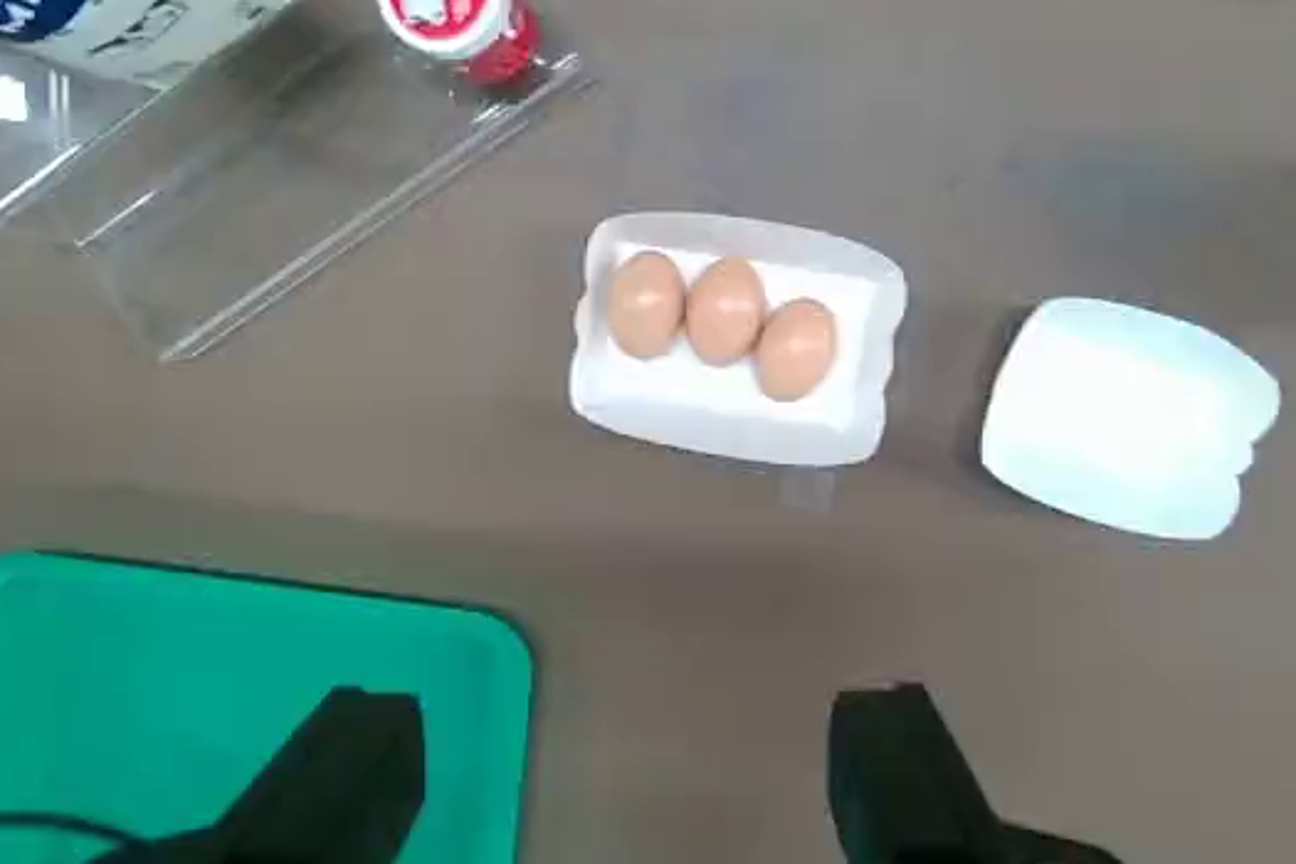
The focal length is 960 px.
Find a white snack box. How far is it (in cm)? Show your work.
Location: (1129, 420)
Endpoints: (996, 373), (1253, 459)
Span in pixels = sqrt((1253 - 996)^2 + (459 - 373)^2) = 271 px
Physical span: about 15.0 cm
Distance from the camera = focal length * physical span / span in pixels = 960 * 15.0 / 271 = 53.1 cm
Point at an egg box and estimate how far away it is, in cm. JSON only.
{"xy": [744, 339], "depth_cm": 51.6}
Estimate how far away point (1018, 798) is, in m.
0.59
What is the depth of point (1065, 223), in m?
0.53
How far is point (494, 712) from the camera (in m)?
0.57
